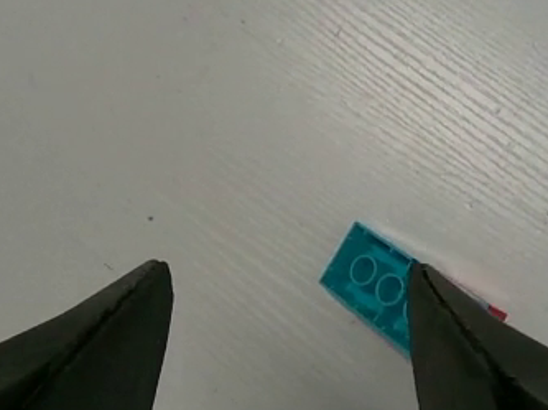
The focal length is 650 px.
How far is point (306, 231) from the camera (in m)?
0.299
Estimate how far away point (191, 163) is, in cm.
31.3
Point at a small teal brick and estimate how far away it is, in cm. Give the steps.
Pixel: (367, 275)
Edge pixels: (359, 317), (408, 256)
Apparent size = sqrt((408 - 359)^2 + (317 - 256)^2) = 78 px
True size: about 3.2 cm
Distance = focal length * true size / apparent size = 650 * 3.2 / 78 = 26.7 cm
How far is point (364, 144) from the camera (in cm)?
29.6
